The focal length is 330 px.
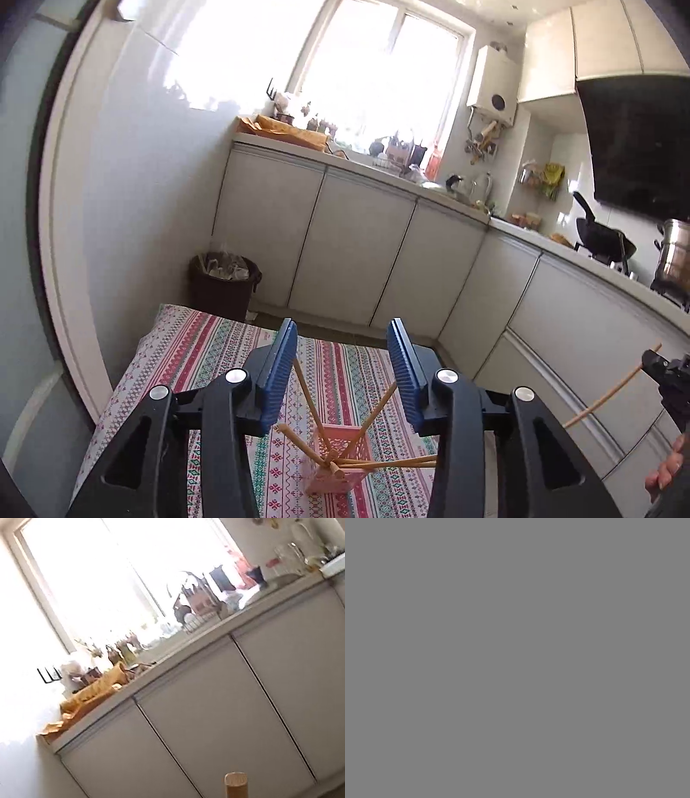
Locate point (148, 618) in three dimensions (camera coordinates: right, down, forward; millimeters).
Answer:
(-136, -218, 1799)

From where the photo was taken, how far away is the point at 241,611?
1083 mm

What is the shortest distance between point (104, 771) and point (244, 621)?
0.740 metres

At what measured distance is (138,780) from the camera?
3.804 feet

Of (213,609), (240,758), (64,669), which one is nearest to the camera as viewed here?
(240,758)

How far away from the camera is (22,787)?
930 millimetres

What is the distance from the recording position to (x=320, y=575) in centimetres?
101.7

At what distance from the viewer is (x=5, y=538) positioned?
191.4 cm

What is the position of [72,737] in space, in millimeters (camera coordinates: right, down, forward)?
(-379, 275, 1169)

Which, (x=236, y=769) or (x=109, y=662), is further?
(x=109, y=662)

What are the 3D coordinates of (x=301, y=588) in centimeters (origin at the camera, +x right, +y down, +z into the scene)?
(41.5, -25.1, 104.1)

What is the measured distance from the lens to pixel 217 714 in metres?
1.105

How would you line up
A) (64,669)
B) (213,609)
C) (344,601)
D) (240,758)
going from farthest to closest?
1. (64,669)
2. (213,609)
3. (240,758)
4. (344,601)

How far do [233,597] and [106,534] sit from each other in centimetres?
88.0

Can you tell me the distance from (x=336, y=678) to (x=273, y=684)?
0.737ft

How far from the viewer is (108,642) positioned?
1761 mm

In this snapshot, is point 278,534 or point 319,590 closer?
point 319,590

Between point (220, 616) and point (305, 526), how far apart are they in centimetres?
60.8

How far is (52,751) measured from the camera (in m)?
1.185

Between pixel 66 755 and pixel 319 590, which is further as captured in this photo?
pixel 66 755

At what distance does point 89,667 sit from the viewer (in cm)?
174.7

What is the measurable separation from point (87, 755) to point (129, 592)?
38.19 inches

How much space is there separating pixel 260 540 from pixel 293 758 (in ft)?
3.546
